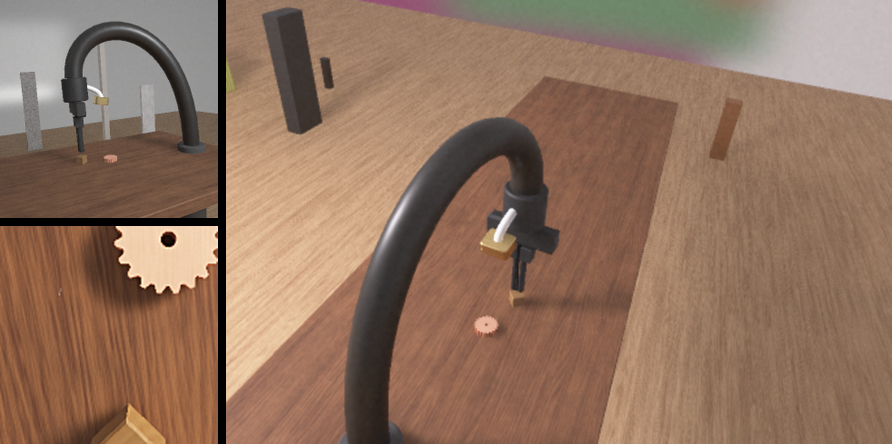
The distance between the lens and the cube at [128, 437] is 6.2 in.
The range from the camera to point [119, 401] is 7.1 in.
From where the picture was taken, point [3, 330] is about 7.1 in away.
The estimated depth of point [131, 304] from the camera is 6.8 in.
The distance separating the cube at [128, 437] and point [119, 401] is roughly 1.0 in.
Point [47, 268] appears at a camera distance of 6.9 in.
